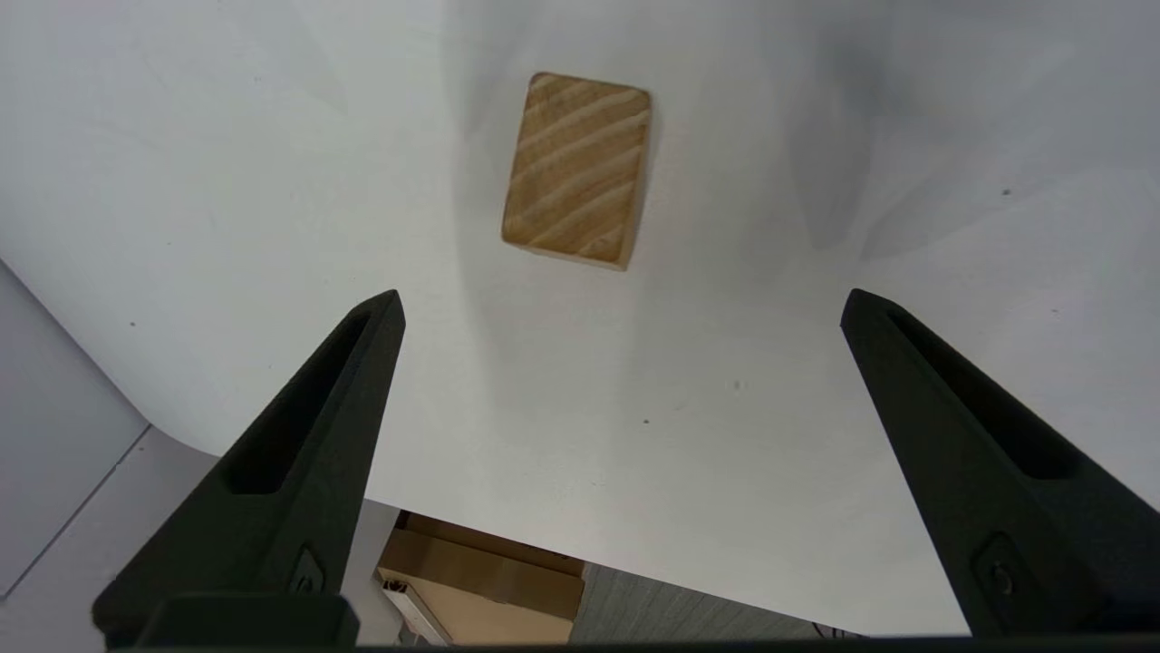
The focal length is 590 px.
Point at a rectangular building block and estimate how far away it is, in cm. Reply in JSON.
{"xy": [577, 171], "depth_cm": 11.8}
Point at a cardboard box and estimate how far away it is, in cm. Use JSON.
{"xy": [480, 579], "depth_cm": 86.0}
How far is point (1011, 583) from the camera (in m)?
0.073
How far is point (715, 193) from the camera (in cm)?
12.9
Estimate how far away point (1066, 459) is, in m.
0.075
